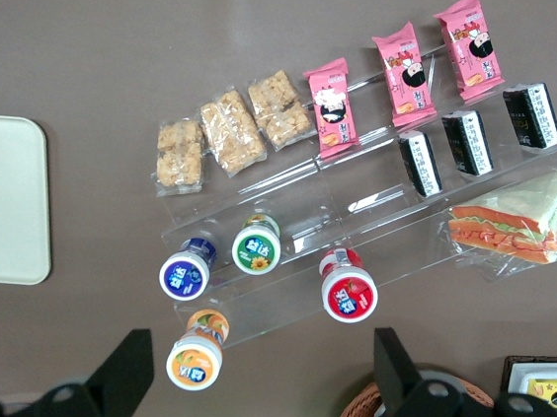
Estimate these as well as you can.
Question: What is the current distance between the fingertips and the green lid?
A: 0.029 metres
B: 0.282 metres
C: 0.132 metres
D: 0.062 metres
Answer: B

